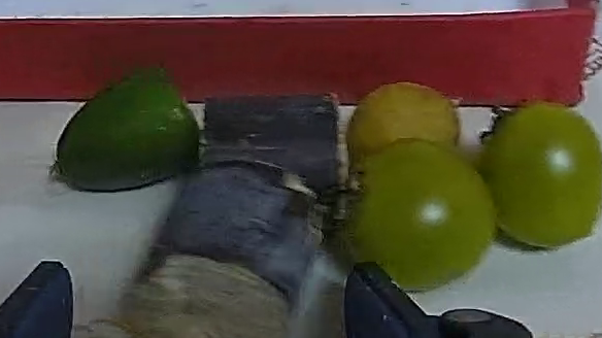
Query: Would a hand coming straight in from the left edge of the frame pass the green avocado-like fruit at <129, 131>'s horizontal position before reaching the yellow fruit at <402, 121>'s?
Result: yes
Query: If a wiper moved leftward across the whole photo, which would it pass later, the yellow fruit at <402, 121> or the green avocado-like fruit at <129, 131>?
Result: the green avocado-like fruit
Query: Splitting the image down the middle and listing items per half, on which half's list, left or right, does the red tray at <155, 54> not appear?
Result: right
